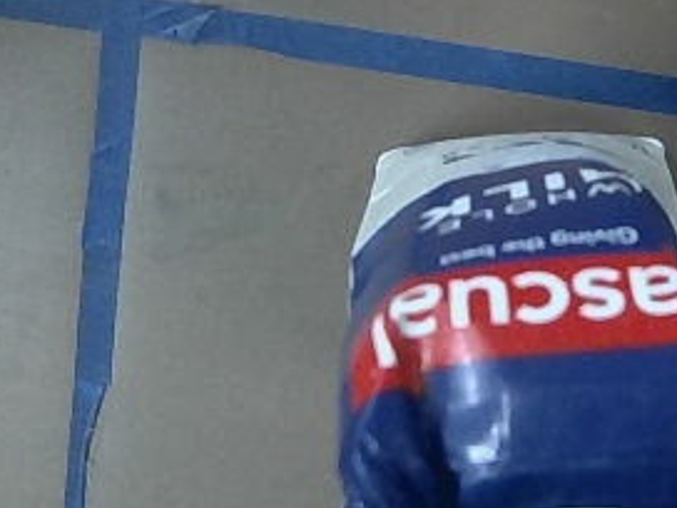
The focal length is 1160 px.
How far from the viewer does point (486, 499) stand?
134 millimetres

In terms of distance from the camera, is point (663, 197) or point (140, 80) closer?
point (663, 197)

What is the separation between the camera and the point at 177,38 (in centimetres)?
30.1

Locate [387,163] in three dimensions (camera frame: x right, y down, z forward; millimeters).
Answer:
(12, -23, 299)

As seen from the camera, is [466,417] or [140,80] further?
[140,80]

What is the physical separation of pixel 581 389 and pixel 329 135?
0.582ft

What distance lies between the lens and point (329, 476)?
331 mm

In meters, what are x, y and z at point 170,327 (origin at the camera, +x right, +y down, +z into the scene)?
(-0.045, 0.020, 0.324)

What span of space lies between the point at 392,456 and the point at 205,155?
187mm

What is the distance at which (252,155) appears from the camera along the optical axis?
30.8 cm

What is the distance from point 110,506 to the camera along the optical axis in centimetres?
34.2

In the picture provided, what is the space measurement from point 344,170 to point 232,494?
0.326 feet

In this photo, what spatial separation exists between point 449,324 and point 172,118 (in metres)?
0.18

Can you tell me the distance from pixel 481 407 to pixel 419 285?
0.065 ft

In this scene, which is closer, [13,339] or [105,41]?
[105,41]

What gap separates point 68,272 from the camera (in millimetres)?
324

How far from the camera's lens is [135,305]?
0.32m

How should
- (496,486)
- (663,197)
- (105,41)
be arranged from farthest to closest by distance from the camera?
(105,41), (663,197), (496,486)

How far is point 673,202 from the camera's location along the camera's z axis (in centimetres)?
28.3

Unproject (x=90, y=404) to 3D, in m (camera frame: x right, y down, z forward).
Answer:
(-0.067, 0.041, 0.334)

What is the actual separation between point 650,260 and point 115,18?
194 mm

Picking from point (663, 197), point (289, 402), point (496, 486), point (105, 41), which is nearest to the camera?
point (496, 486)

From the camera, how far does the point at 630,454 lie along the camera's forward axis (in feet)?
0.44
